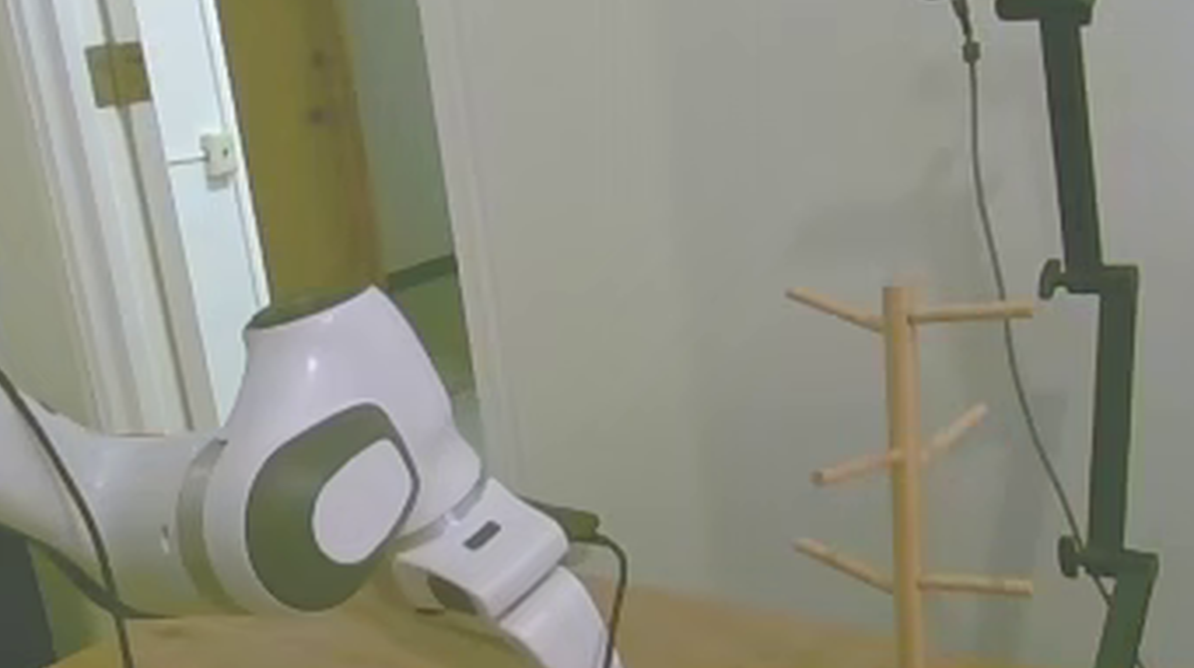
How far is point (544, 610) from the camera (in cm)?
71.6
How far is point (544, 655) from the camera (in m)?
0.711
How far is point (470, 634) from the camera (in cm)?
77.3
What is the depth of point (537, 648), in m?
0.710
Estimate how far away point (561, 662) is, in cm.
71.7
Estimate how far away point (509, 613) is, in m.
0.714
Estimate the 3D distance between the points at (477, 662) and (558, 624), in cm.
9.2
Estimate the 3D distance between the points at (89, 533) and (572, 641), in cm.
25.2
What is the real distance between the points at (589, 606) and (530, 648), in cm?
4.1
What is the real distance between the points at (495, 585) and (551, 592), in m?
0.035
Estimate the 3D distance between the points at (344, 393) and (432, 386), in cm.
6.1
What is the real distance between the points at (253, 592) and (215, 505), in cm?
4.5
